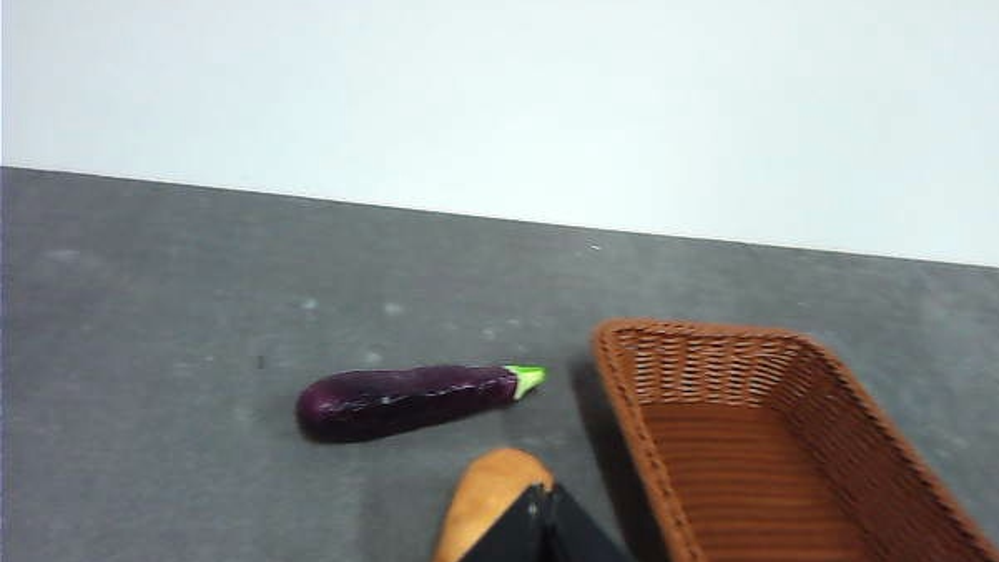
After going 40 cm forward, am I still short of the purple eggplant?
No.
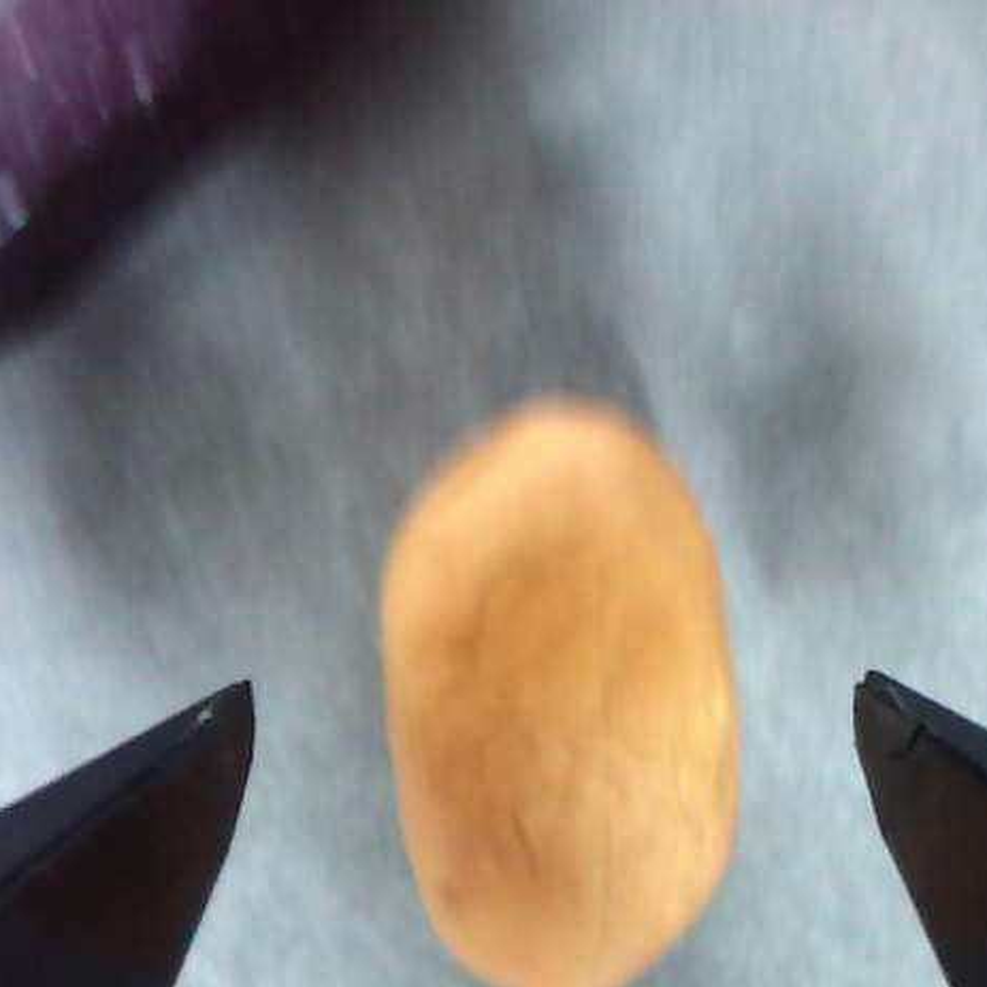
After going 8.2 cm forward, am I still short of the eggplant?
No.
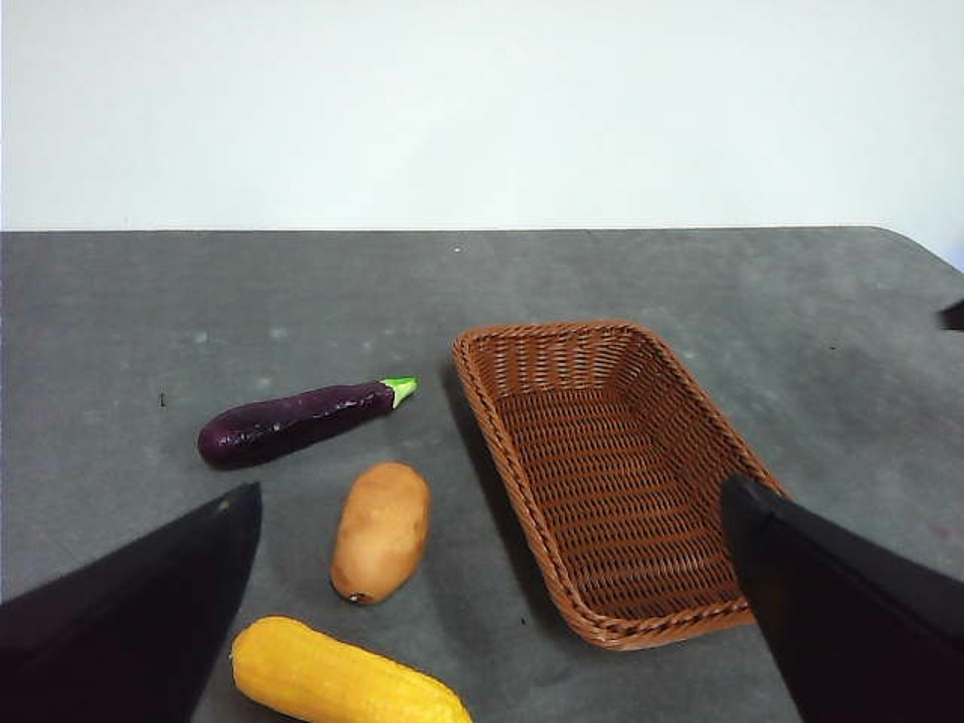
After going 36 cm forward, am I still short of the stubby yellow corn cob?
No.
